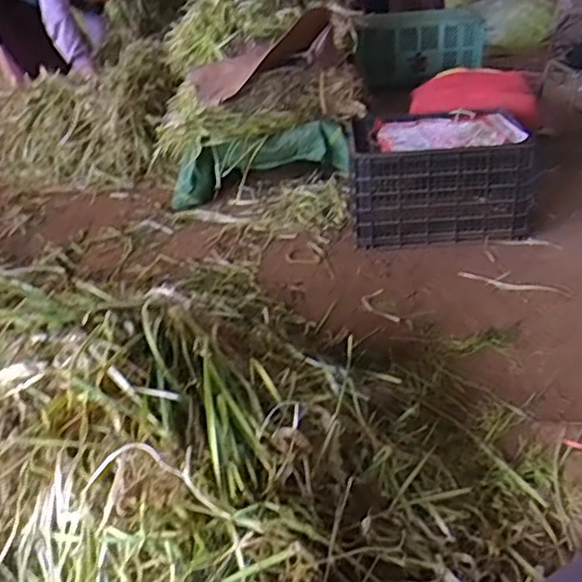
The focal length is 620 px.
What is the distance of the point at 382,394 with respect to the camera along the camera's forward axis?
110.2cm

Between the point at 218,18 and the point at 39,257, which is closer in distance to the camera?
the point at 39,257

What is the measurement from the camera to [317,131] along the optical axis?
1898 mm

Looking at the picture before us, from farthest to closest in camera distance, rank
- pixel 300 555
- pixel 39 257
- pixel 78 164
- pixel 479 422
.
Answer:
pixel 78 164 > pixel 39 257 > pixel 479 422 > pixel 300 555

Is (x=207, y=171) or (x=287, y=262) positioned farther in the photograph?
(x=207, y=171)

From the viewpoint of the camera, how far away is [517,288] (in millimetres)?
1469

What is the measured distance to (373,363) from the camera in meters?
1.26

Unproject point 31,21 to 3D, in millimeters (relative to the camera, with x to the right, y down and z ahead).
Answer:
(-945, -984, 2303)

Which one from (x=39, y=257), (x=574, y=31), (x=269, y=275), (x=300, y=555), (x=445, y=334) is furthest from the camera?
(x=574, y=31)

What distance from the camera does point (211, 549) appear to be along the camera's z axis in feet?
2.51

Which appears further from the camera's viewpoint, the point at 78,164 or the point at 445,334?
the point at 78,164

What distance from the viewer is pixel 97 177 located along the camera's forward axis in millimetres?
2165

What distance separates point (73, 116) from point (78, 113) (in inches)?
0.77

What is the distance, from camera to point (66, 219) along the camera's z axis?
6.428 ft

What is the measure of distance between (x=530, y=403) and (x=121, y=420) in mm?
740

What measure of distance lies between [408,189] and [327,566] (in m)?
1.08

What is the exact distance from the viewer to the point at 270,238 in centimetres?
175.2

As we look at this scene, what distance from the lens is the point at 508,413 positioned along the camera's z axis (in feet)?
3.68

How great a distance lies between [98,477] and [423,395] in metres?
0.61

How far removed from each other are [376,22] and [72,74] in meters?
1.27

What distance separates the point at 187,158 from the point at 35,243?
512 millimetres

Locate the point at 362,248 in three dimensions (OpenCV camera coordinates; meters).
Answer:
(0.197, -0.116, 1.671)

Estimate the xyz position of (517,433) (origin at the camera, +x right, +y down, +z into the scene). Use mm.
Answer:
(404, 253, 1079)
